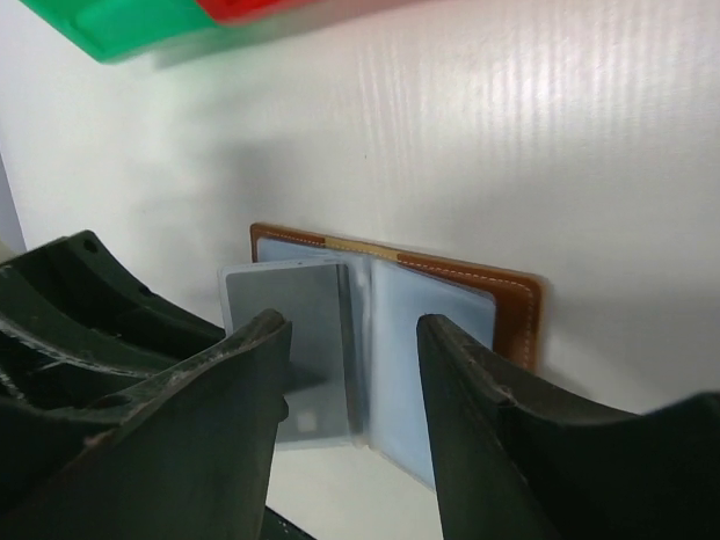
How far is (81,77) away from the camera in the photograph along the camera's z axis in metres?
0.352

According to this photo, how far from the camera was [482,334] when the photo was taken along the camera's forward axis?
0.554 feet

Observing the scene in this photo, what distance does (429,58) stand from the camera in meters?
0.162

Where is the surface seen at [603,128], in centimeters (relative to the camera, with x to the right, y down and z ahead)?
(7.1, -4.2, 13.2)

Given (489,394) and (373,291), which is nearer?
(489,394)

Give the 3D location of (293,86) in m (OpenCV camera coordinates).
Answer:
(-0.030, -0.085, 0.208)

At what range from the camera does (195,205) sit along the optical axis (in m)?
0.286

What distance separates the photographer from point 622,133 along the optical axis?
0.424 feet

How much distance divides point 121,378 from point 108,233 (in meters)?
0.254

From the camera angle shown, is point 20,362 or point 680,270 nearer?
point 680,270

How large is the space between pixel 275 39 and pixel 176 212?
143mm

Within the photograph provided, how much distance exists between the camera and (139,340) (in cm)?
21.1

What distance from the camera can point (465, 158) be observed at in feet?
0.532

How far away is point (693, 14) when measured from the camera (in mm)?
113

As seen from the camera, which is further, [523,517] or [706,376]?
[706,376]

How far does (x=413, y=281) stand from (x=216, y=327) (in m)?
0.101

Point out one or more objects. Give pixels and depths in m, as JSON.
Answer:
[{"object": "grey credit card", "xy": [299, 298], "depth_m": 0.204}, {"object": "card holder", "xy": [514, 298], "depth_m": 0.161}, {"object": "green bin", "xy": [120, 20], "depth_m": 0.213}]

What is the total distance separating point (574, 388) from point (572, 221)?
5.8 cm
